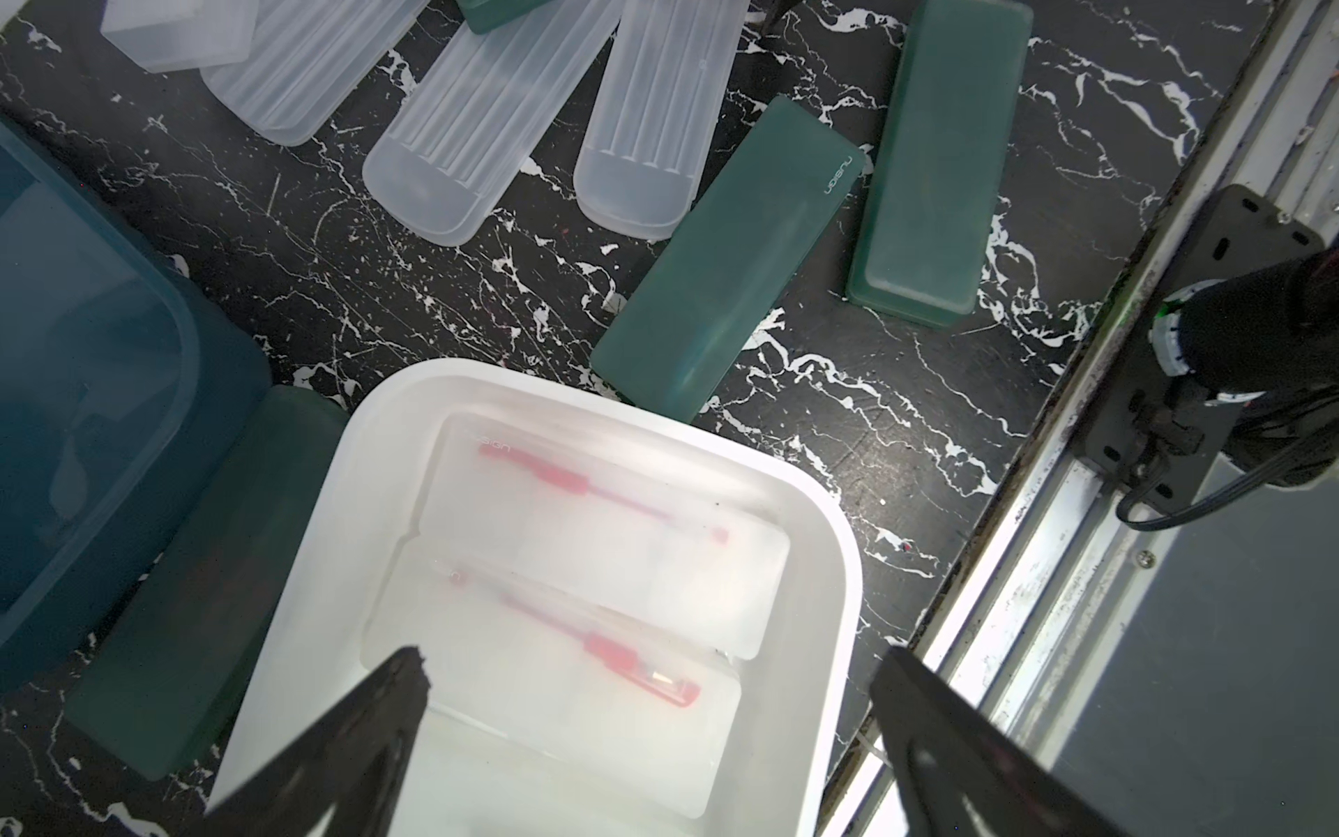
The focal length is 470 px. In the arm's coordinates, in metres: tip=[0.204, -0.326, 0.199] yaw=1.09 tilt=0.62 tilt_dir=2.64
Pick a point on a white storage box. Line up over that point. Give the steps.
White storage box: pixel (481, 782)
Spot straight below the gripper: (650, 553)
Gap right in the image ≈ -0.090 m
Gap up in the image ≈ -0.111 m
Image right, in the arm's axes = (cos(yaw), sin(yaw)) = (cos(1.09), sin(1.09)) = (0.462, 0.887)
Image up, in the arm's axes = (-sin(yaw), cos(yaw)) = (-0.887, 0.462)
Move = gap right · image right + gap up · image up = -0.090 · (0.462, 0.887) + (-0.111) · (-0.887, 0.462) = (0.057, -0.131) m
New position = tip + move = (0.204, -0.326) + (0.057, -0.131) = (0.261, -0.457) m
Length of the move = √(0.057² + (-0.131)²) = 0.143 m
Lined up already (within 0.02 m)? 0.143 ≥ 0.02, so no
